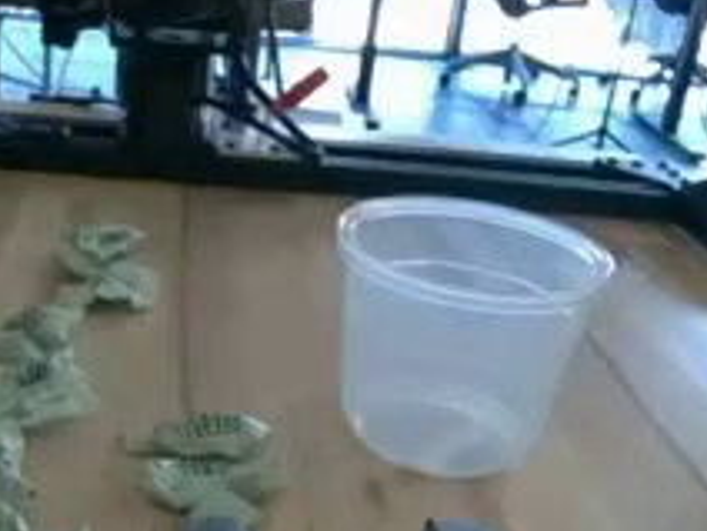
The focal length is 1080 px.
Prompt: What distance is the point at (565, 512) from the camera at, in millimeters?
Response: I'd estimate 412 millimeters.

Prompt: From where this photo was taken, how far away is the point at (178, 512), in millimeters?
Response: It's about 373 millimeters away.

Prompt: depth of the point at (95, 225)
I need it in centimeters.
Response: It's roughly 63.1 centimeters from the lens.

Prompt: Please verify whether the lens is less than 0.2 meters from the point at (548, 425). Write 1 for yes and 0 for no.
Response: 0

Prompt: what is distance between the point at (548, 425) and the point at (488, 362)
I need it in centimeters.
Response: Roughly 9.7 centimeters.

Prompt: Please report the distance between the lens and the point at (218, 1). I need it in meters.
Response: 0.560 meters from the camera.

